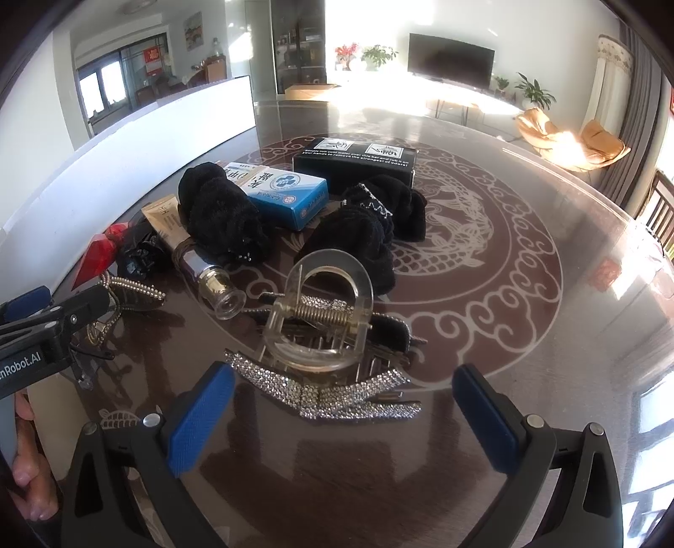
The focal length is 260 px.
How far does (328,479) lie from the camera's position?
88 millimetres

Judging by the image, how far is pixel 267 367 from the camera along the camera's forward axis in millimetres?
100

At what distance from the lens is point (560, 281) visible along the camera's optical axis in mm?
151

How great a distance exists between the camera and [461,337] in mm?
128

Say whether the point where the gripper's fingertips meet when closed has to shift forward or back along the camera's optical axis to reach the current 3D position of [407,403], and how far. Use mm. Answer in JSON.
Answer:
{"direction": "back", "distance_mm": 27}

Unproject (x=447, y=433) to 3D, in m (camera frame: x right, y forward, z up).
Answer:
(0.049, 0.098, -0.066)

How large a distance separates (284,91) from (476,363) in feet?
12.268

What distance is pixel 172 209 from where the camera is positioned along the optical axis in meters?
0.161

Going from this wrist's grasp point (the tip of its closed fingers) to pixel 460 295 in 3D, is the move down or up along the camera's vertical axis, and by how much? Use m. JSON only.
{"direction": "up", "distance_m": 0.032}

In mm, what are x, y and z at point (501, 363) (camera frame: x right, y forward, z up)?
(87, 117, -40)

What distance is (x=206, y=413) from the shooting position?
0.076m

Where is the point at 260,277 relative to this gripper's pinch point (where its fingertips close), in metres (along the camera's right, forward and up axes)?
(-0.051, 0.027, 0.043)

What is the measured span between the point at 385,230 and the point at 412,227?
2.3cm

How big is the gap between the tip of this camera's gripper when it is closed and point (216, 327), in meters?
0.074

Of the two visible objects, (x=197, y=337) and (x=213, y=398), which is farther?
(x=197, y=337)

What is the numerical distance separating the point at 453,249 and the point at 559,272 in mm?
102

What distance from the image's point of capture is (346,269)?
113 mm

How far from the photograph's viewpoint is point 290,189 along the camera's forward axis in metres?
0.171

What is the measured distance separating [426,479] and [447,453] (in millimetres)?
15

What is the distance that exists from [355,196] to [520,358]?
0.136 meters

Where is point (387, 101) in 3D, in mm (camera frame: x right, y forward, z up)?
(493, 2188, 1979)

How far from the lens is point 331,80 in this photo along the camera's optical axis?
2.290 m

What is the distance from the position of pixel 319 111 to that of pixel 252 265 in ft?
1.345

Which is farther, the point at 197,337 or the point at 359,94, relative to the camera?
the point at 359,94

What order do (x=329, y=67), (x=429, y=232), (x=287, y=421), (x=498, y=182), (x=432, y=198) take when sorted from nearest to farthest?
(x=287, y=421)
(x=429, y=232)
(x=432, y=198)
(x=498, y=182)
(x=329, y=67)

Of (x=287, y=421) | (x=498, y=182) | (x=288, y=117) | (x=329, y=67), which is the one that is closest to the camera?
(x=287, y=421)
